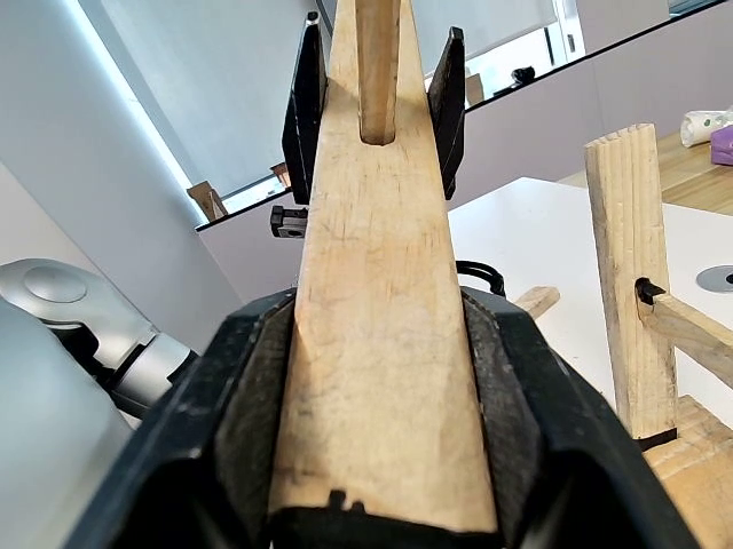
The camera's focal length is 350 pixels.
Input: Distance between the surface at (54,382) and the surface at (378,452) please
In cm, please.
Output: 25.7 cm
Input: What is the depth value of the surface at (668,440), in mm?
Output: 258 mm
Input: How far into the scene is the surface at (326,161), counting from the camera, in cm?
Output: 11.1 cm
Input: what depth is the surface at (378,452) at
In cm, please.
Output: 6.8 cm
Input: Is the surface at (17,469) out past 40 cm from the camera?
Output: No
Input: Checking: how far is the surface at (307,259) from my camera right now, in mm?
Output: 93 mm
